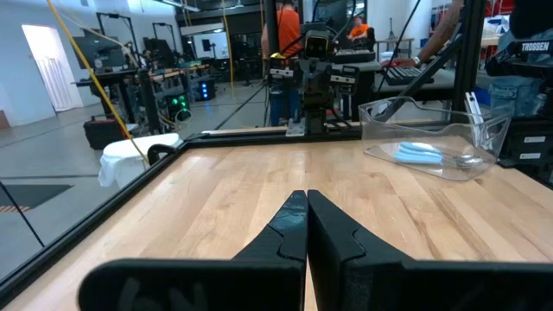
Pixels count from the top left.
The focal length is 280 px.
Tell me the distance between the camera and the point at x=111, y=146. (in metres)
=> 1.82 m
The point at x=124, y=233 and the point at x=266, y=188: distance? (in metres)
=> 0.25 m
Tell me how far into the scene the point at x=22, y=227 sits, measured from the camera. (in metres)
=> 2.07 m
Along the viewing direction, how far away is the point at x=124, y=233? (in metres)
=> 0.44 m
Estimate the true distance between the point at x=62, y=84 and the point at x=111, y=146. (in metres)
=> 4.24 m
